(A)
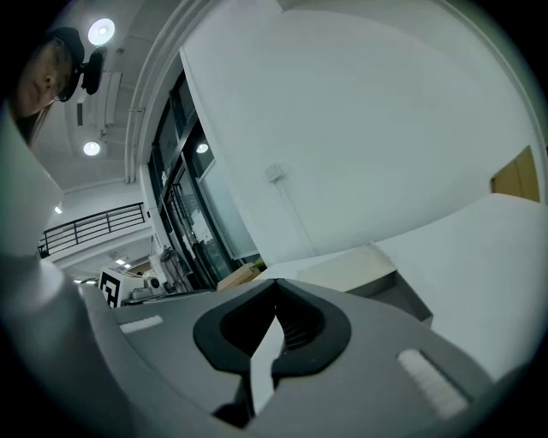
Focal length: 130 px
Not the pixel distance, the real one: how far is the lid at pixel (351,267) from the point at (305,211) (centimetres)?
42.0 cm

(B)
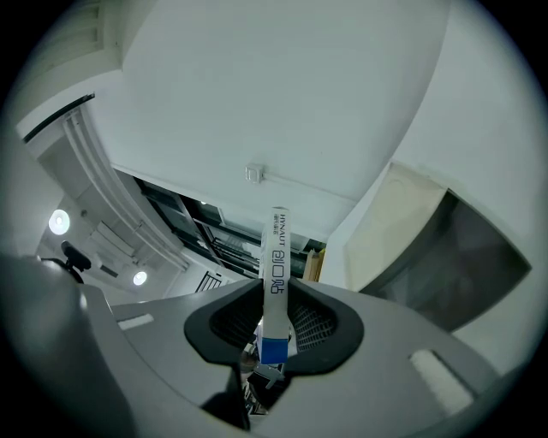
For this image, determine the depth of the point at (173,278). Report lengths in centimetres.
363.2 cm

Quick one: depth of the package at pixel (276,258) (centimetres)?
10.6 cm

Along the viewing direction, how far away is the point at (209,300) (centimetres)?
6.3 cm

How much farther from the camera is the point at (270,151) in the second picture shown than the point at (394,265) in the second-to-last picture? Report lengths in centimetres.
33.2 cm

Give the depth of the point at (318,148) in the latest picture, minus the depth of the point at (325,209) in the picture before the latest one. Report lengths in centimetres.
-16.0 cm

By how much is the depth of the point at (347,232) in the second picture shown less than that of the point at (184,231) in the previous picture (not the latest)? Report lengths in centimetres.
153.2 cm

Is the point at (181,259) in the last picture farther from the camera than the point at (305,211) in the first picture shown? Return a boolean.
true

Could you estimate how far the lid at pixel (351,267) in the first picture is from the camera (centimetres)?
27.7 cm

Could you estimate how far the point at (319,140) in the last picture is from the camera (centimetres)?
43.4 cm

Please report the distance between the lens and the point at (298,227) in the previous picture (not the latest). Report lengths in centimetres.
70.9 cm

